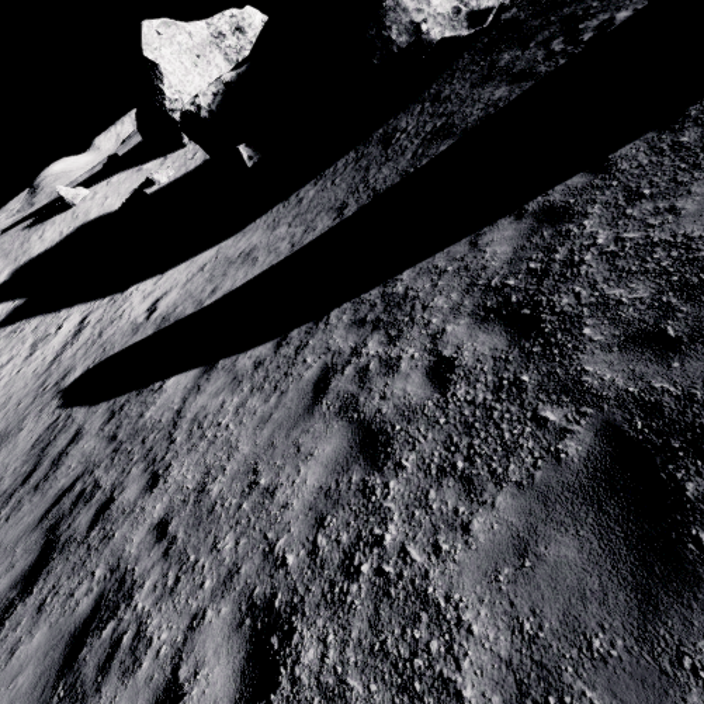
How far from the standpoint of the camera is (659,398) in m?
3.51

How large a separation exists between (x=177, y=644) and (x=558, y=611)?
135 inches

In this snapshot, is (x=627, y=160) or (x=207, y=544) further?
(x=627, y=160)

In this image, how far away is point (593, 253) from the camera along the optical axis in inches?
207

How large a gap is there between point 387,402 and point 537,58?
37.2 ft

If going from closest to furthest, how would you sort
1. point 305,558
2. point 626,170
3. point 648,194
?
point 305,558, point 648,194, point 626,170

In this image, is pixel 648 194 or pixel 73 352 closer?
pixel 648 194

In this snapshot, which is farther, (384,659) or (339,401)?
(339,401)

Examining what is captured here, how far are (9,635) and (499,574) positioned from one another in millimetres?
6431

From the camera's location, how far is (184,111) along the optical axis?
55.2 ft

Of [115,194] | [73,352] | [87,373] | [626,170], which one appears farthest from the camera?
[115,194]

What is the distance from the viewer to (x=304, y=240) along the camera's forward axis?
42.0 feet

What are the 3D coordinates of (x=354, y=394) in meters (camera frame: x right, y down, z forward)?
(0.02, 0.54, 5.86)

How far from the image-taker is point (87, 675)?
14.8ft

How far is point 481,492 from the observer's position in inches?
148

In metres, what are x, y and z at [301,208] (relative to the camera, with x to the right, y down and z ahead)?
(-1.81, -5.05, 15.51)

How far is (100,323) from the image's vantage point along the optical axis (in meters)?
17.2

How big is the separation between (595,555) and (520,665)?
0.79m

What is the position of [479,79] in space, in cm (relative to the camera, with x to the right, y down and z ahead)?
(381, -822, 1351)

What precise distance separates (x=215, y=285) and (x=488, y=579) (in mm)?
12787

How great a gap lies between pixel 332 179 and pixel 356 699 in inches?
602

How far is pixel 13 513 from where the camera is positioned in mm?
8691

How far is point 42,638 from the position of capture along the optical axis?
17.5 ft
